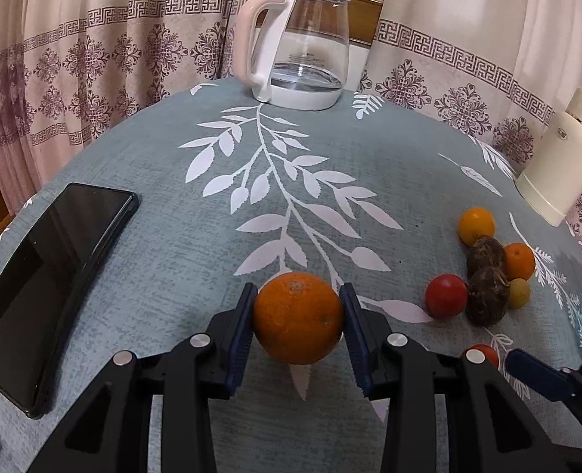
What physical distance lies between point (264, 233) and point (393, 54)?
46.3 cm

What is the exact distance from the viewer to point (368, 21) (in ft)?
1.321

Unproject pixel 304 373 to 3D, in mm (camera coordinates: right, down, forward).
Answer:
(6, 67, 118)

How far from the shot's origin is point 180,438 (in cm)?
4.2

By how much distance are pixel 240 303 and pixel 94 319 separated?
8.7 cm

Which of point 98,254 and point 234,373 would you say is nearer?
point 234,373

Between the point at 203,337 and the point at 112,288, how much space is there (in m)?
0.083

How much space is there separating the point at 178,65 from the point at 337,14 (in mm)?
391

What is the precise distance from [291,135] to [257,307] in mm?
218

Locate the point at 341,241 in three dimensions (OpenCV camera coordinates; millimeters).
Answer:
(35, 4, 182)

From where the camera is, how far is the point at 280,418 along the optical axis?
3.93 inches

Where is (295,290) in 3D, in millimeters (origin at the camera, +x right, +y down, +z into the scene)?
(2, 21, 101)

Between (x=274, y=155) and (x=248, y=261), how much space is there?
4.91 inches

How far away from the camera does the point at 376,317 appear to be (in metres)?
0.094

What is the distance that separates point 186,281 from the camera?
139 mm

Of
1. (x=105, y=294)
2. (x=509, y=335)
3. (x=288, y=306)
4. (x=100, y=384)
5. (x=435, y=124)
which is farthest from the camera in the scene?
(x=435, y=124)

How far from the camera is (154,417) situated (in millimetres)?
85

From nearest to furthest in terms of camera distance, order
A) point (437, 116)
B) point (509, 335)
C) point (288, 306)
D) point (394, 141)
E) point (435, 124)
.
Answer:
point (288, 306) < point (509, 335) < point (394, 141) < point (435, 124) < point (437, 116)

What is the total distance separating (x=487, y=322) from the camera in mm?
141

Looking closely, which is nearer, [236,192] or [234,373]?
[234,373]

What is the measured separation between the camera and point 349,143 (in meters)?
0.286

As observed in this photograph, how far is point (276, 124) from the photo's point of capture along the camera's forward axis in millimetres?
287

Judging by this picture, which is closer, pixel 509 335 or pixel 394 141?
pixel 509 335
